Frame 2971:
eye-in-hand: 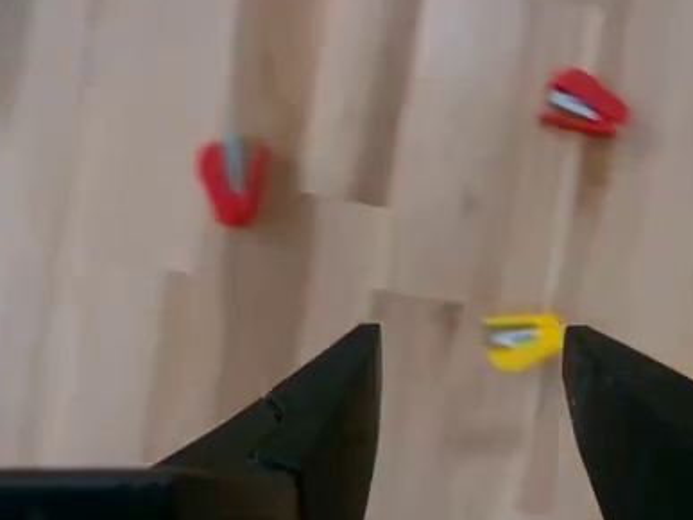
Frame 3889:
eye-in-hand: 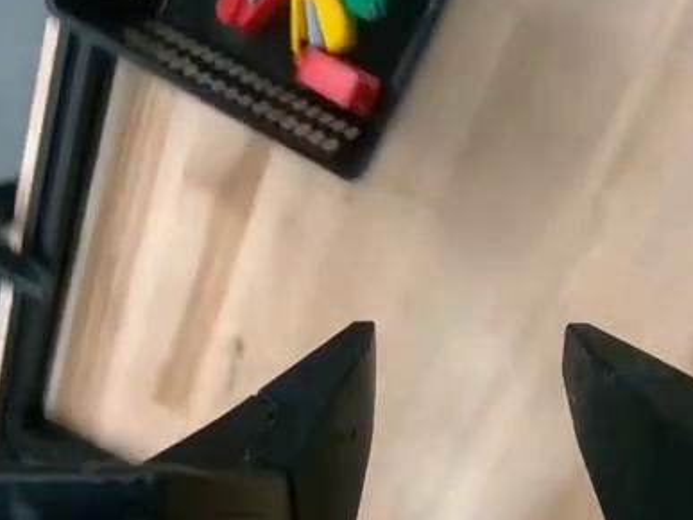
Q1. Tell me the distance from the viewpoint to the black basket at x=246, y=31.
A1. 10.6 inches

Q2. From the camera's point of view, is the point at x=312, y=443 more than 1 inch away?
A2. Yes

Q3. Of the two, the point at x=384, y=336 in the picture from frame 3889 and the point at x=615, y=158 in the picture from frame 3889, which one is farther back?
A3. The point at x=384, y=336 in the picture from frame 3889

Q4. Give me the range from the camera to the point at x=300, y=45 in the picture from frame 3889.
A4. 10.1 inches

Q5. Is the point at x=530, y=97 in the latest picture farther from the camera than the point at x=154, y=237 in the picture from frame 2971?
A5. No

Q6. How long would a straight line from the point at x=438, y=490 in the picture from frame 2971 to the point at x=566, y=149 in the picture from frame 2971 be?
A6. 7.0 inches

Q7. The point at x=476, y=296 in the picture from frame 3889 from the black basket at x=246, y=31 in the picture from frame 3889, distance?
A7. 6.4 inches

